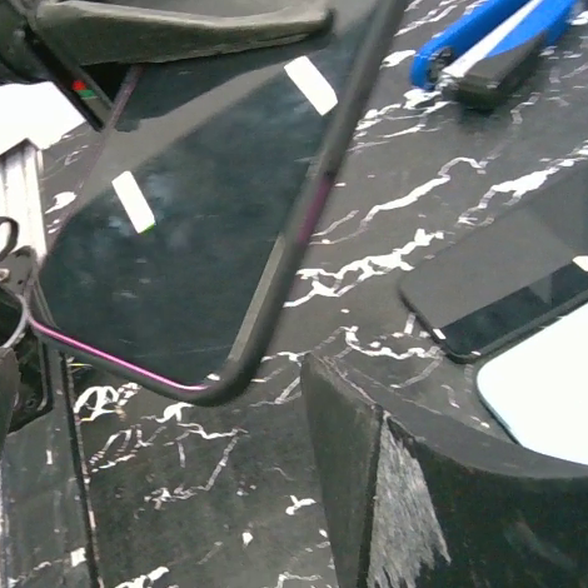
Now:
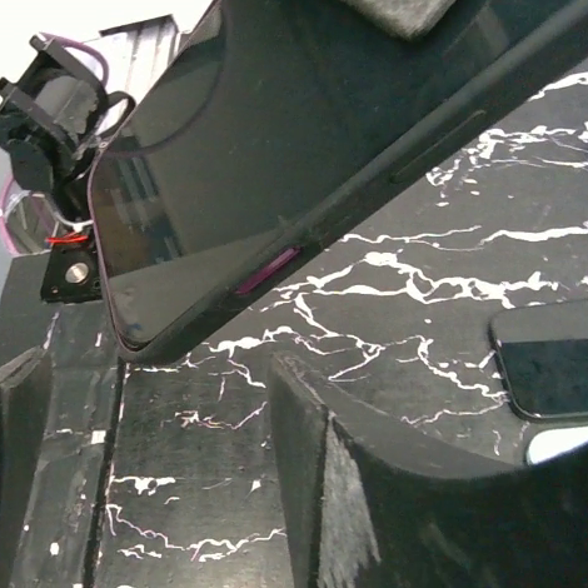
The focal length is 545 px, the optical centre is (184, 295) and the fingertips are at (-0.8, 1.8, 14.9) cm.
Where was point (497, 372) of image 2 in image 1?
[423, 330]
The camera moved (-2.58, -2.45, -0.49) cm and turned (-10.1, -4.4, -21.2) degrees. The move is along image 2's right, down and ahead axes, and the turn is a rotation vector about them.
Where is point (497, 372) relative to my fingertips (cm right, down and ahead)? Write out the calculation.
Same point in image 1: (423, 330)
Lens distortion: small
Corrected for the turn = (423, 330) rotated by (10.1, 4.4, 21.2) degrees = (459, 330)
Disparity in y = 330 − 372 = -42 px
Pixels from centre = 330 − 295 = 35 px
Depth = (focal length × move down − pixels from centre × move ahead) ÷ disparity = (545 × (-2.45) − 35 × (-0.49)) ÷ (-42) = (-1335.25 − (-17.15)) ÷ (-42) = -1318.1 ÷ (-42) = 31.4 cm
Right of the camera ≈ 18.2 cm
Down from the camera ≈ 4.5 cm
From the fingertips = (right, down, depth) − fingertips = (18.2, 4.5, 31.4) − (-0.8, 1.8, 14.9) = (19.0, 2.7, 16.5) cm
Between the fingers? no
